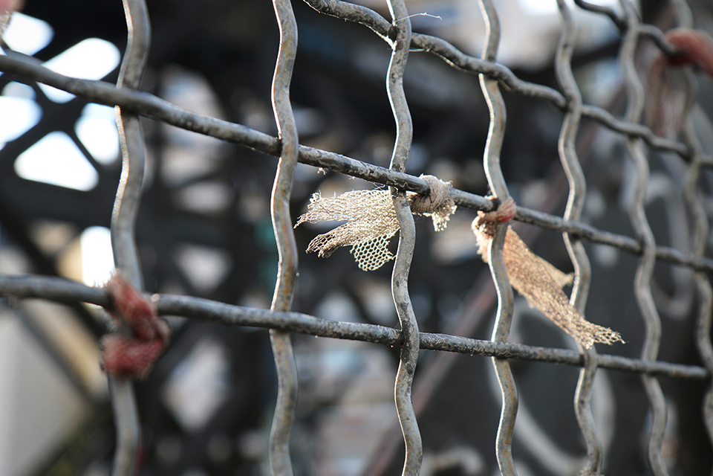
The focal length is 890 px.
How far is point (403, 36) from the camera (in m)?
0.460
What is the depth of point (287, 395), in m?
0.385
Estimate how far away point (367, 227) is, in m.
0.445
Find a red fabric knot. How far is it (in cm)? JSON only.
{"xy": [140, 327], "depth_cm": 34.0}
